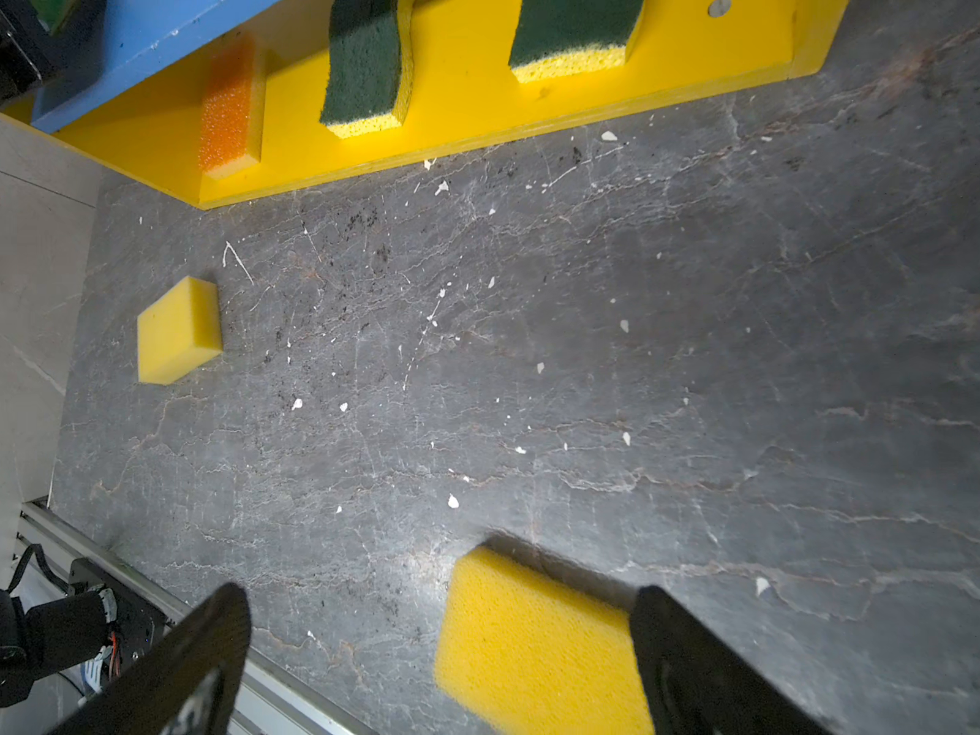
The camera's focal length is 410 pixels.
Q1. Which side of centre, left or right, is the only one the part of the blue board at pixel x=155, y=32 is present in?
(a) right
(b) left
A1. (b)

Q2. Does the right side of the frame lie nearer to the orange sponge at pixel x=233, y=103 than the left side does?
(a) yes
(b) no
A2. (b)

